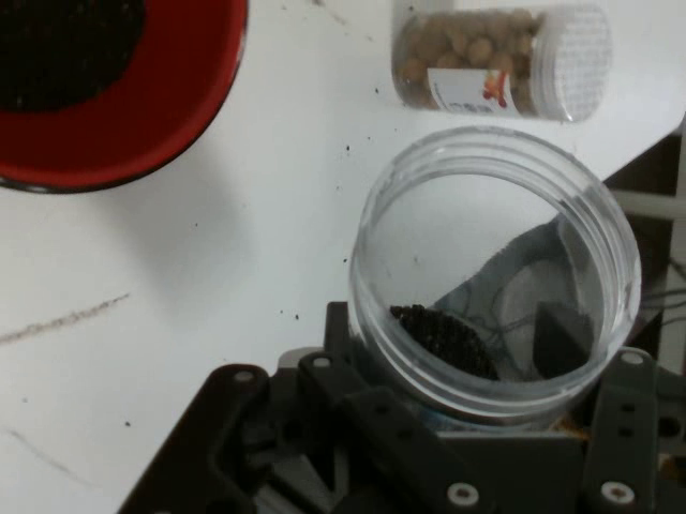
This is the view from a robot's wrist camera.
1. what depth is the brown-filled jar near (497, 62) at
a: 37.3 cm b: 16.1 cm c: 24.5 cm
a
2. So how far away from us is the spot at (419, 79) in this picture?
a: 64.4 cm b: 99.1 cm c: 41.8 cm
c
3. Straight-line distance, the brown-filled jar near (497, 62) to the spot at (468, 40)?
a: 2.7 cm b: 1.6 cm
a
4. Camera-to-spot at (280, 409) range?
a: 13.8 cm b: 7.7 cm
a
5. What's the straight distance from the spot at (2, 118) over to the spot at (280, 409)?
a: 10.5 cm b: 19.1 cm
b
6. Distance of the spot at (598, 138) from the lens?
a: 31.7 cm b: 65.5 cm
b
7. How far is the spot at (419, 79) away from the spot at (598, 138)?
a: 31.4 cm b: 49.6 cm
a
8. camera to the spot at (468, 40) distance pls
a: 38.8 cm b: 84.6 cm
a
